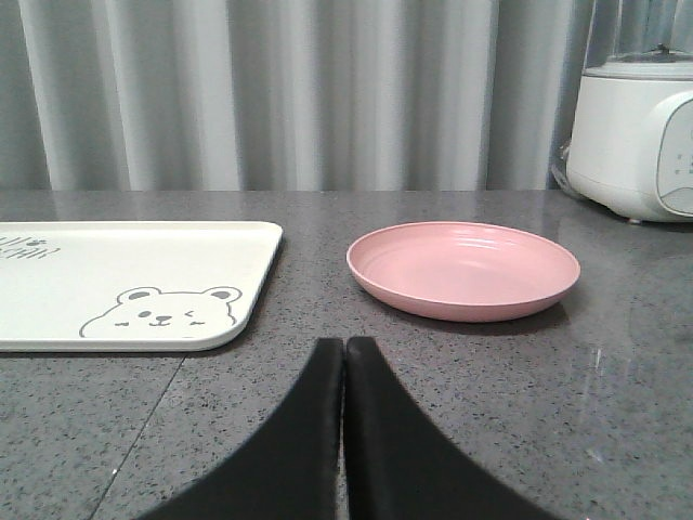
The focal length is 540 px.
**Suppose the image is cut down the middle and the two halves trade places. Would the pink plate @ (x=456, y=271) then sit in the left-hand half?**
yes

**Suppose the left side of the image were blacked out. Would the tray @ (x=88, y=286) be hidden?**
yes

